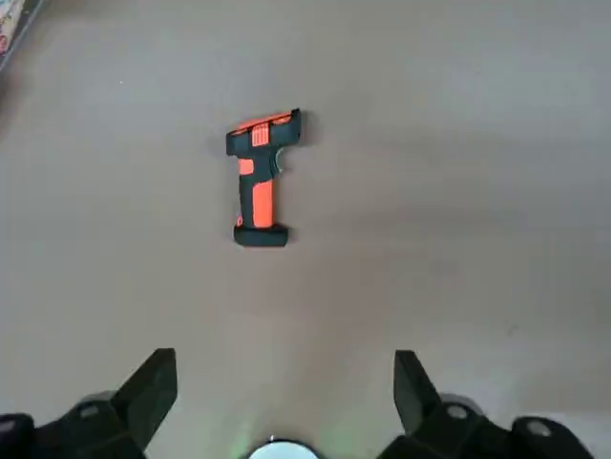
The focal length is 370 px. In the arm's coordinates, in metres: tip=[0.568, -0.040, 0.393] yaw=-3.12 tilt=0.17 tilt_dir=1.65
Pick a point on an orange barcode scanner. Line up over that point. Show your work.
Orange barcode scanner: at (258, 141)
Where the gripper would land: (303, 189)
Gap right in the image ≈ -0.057 m
Gap up in the image ≈ 0.069 m
Image right, in the arm's axes = (cos(yaw), sin(yaw)) = (cos(-3.12), sin(-3.12)) = (-1.000, -0.022)
Image up, in the arm's axes = (-sin(yaw), cos(yaw)) = (0.022, -1.000)
Move = gap right * image right + gap up * image up = -0.057 * (-1.000, -0.022) + 0.069 * (0.022, -1.000) = (0.059, -0.068) m
New position = tip + move = (0.568, -0.040) + (0.059, -0.068) = (0.627, -0.108) m
Length of the move = sqrt(0.059^2 + (-0.068)^2) = 0.090 m
Lined up already (within 0.02 m)? 0.090 >= 0.02, so no
